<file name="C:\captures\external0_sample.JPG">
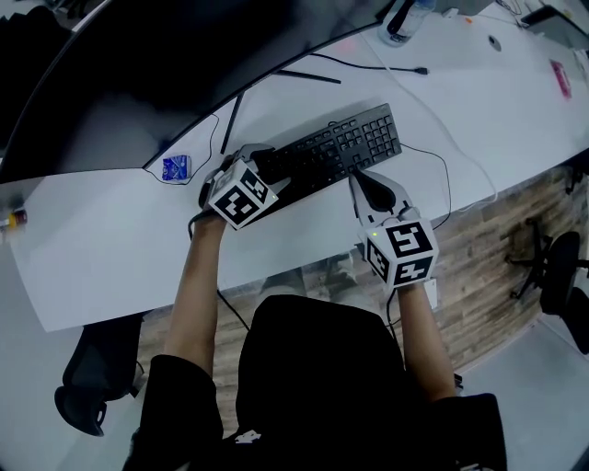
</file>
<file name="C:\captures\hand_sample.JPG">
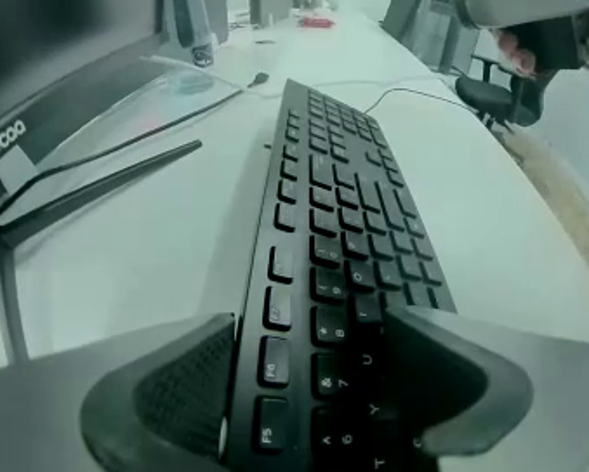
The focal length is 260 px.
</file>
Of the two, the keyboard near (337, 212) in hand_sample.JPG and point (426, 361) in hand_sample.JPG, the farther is the keyboard near (337, 212) in hand_sample.JPG.
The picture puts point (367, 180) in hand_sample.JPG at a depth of 17.7cm.
